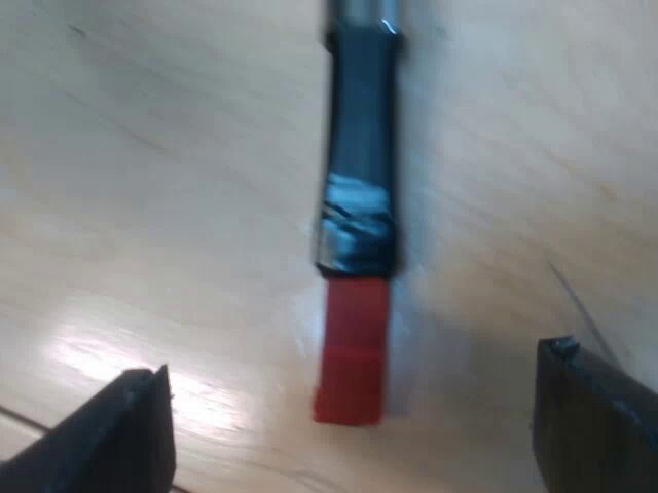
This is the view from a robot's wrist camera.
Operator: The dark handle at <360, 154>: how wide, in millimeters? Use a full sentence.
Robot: The real-world width of the dark handle at <360, 154> is close to 19mm.
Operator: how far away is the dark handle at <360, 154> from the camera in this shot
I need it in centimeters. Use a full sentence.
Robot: The distance between the lens and the dark handle at <360, 154> is 18.4cm.
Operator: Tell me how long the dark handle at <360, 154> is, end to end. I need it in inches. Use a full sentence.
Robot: The overall length of the dark handle at <360, 154> works out to 2.8in.
